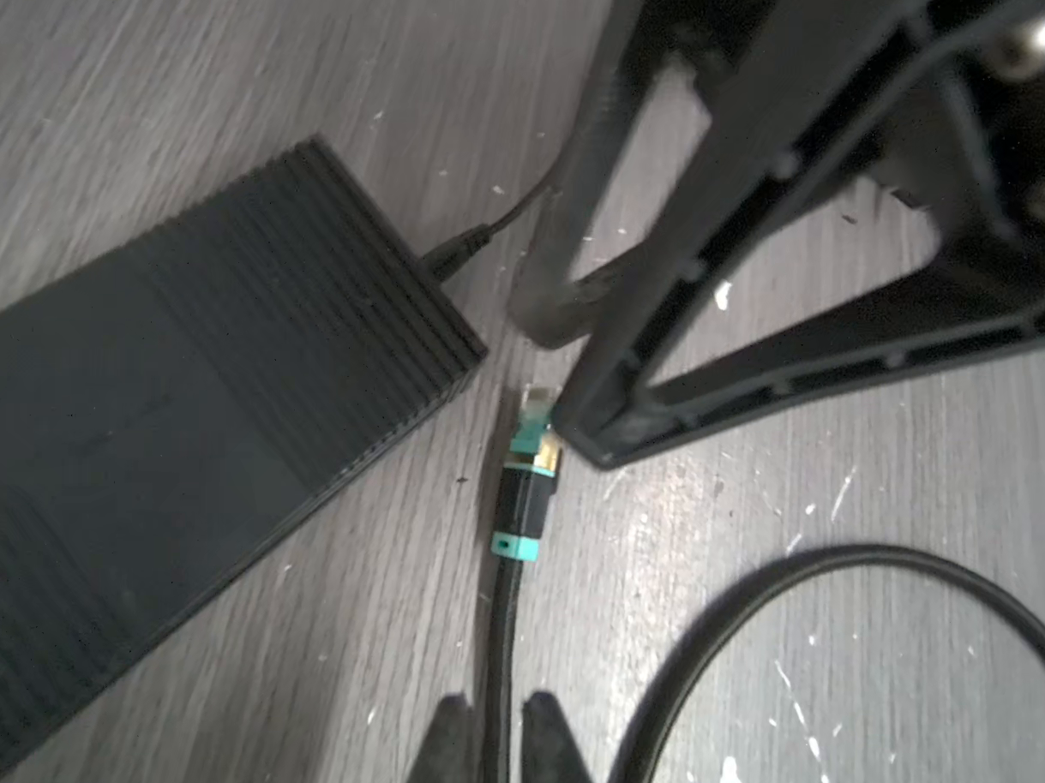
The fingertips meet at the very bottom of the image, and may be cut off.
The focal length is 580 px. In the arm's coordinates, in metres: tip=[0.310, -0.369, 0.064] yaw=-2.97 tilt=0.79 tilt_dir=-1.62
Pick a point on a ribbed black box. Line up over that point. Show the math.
Ribbed black box: at (51, 489)
Going straight down, the gripper lands at: (443, 687)
Offset right in the picture ≈ -0.080 m
Offset up in the picture ≈ 0.038 m
Picture right, in the arm's axes = (cos(yaw), sin(yaw)) = (cos(-2.97), sin(-2.97)) = (-0.985, -0.171)
Picture up, in the arm's axes = (-sin(yaw), cos(yaw)) = (0.171, -0.985)
Move = offset right · picture right + offset up · picture up = -0.080 · (-0.985, -0.171) + 0.038 · (0.171, -0.985) = (0.085, -0.024) m
Target = tip + move = (0.310, -0.369) + (0.085, -0.024) = (0.395, -0.393) m
Distance to move = √(0.085² + (-0.024)²) = 0.088 m
Lined up already (within 0.02 m)? 0.088 ≥ 0.02, so no
